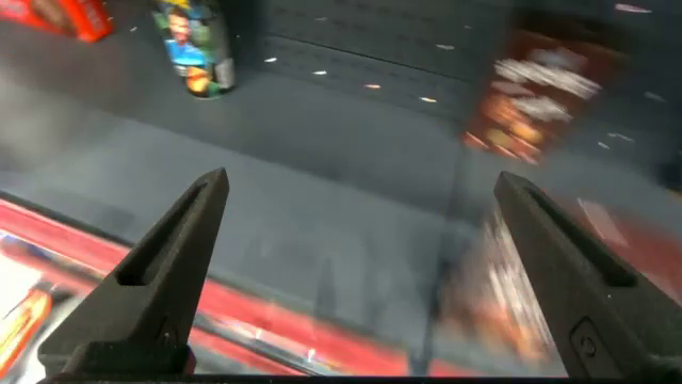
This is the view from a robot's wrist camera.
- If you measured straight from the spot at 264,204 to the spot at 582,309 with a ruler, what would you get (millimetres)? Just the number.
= 303
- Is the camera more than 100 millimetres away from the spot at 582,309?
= Nope
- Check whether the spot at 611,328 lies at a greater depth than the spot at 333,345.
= Nope
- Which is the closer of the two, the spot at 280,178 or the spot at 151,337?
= spot at 151,337
